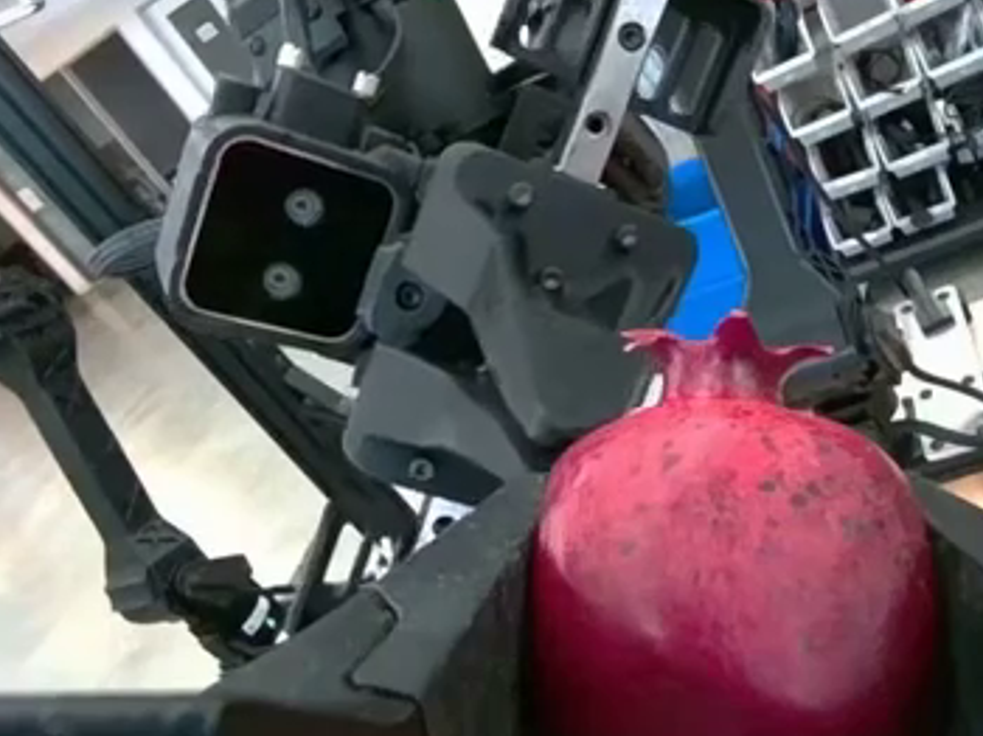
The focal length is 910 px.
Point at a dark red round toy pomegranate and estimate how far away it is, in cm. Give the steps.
Position in the image: (734, 605)
Edges: (551, 483), (930, 672)
Size in pixels = √((930 - 551)² + (672 - 483)²) = 424 px
True size ≈ 4.2 cm
Distance from the camera = focal length · true size / size in pixels = 910 · 4.2 / 424 = 9.0 cm
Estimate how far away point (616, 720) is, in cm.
8.4
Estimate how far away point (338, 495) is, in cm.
68.0
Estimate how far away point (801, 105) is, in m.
2.189
